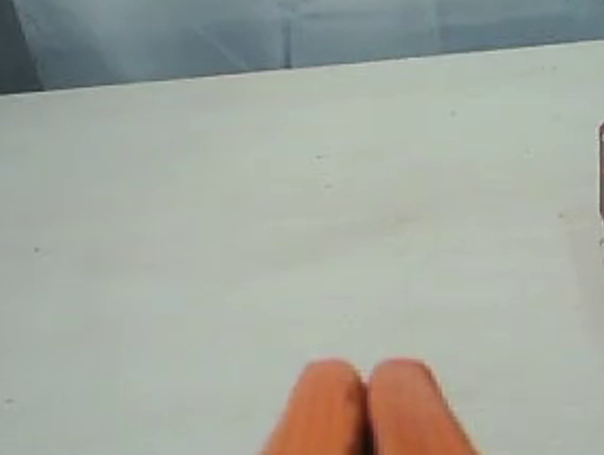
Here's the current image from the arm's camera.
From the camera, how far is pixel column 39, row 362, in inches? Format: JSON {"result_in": 18.3}
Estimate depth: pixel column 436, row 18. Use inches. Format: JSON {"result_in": 28.1}
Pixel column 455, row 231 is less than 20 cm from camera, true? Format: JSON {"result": false}
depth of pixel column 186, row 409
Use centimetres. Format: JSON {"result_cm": 42.5}
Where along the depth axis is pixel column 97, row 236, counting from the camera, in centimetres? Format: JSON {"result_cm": 54.9}
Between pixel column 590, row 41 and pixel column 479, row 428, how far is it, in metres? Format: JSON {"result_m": 0.362}
